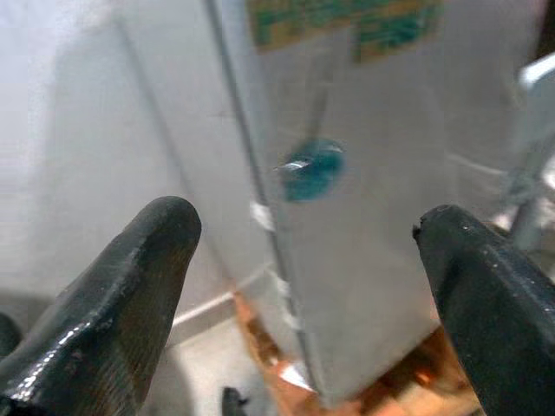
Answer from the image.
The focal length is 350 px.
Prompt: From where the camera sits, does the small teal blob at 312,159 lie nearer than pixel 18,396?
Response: No.

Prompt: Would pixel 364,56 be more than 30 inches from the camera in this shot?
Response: No.

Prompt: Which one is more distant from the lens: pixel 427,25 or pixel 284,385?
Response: pixel 284,385

